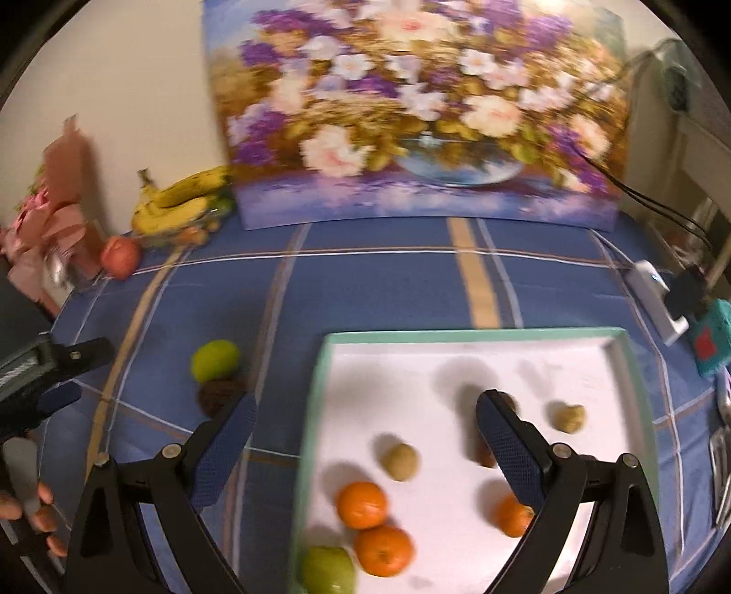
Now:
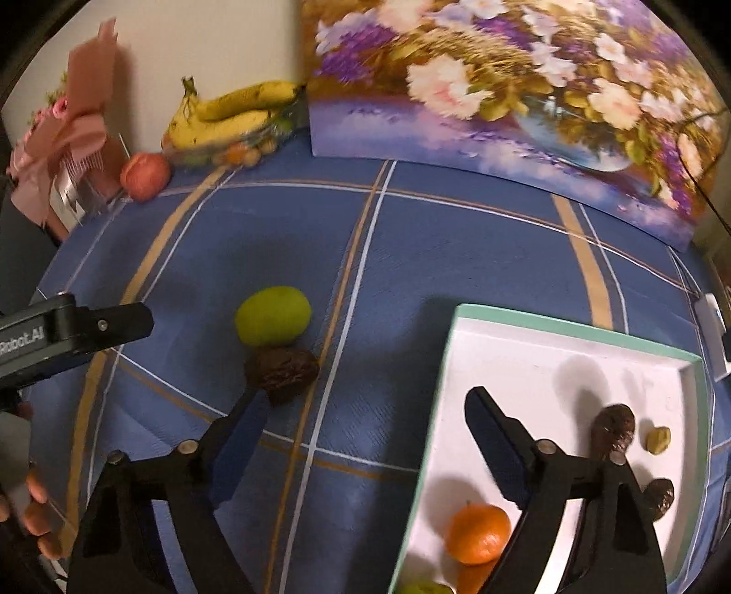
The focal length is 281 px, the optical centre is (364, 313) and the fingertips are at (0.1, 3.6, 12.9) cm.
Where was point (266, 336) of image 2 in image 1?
[210, 374]
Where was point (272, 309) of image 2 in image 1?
[212, 355]
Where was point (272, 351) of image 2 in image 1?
[215, 384]
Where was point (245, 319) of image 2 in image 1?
[195, 364]
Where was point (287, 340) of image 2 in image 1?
[225, 375]
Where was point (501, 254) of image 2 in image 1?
[385, 286]
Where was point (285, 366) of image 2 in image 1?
[223, 394]
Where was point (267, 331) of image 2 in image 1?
[210, 371]
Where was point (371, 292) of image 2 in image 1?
[286, 333]
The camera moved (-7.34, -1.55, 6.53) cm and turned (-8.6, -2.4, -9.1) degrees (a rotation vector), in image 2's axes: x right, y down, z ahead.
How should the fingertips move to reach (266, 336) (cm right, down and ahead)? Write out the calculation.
In image 1: (210, 374)
Lens distortion: too large to triangulate
Depth by eye ≈ 15.9 cm
Right of the camera ≈ -5.8 cm
Down from the camera ≈ 1.3 cm
From the fingertips = (right, down, depth) - fingertips = (-5.8, 1.3, 15.9) - (0.1, 3.6, 12.9) = (-5.9, -2.3, 3.0) cm
If I closed now, would that point be between the fingertips? no
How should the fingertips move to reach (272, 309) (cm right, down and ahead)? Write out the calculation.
In image 1: (212, 355)
Lens distortion: too large to triangulate
Depth by eye ≈ 16.1 cm
Right of the camera ≈ -5.5 cm
Down from the camera ≈ -0.2 cm
From the fingertips = (right, down, depth) - fingertips = (-5.5, -0.2, 16.1) - (0.1, 3.6, 12.9) = (-5.6, -3.8, 3.2) cm
If I closed now, would that point be between the fingertips? no
